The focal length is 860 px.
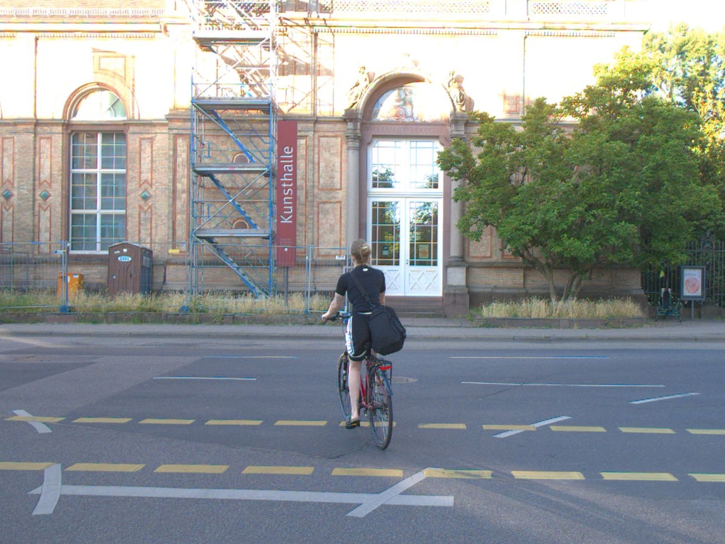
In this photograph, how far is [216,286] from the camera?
98.0ft

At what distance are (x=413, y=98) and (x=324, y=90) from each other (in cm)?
308

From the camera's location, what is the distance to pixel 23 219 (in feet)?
103

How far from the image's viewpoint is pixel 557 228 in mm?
24379

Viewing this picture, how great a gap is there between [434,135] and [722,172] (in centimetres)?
1116

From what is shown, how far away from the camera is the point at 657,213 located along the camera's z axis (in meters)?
24.9

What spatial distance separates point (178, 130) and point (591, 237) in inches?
569

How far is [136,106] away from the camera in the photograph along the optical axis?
102 ft

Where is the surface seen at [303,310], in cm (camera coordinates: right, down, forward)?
(-172, 108, 2561)

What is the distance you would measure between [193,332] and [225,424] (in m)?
14.5

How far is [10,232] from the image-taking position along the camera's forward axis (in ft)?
103

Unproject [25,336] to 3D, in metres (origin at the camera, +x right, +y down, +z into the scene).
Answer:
(-8.65, 1.59, 22.78)

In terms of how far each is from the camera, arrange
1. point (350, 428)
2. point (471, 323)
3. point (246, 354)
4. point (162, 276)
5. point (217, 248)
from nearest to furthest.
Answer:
point (350, 428) → point (246, 354) → point (471, 323) → point (217, 248) → point (162, 276)

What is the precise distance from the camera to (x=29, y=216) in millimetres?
31311

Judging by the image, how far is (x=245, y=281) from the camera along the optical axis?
94.4ft

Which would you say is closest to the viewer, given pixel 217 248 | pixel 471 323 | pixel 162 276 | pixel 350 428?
pixel 350 428

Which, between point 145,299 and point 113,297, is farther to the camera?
point 113,297

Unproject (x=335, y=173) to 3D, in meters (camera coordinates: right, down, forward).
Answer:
(-0.92, -3.23, 29.76)

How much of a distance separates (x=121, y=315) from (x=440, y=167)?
38.2ft

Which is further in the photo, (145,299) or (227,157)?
(227,157)

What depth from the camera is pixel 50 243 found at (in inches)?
1018

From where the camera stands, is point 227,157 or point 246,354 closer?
point 246,354

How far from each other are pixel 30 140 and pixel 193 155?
7.36 m
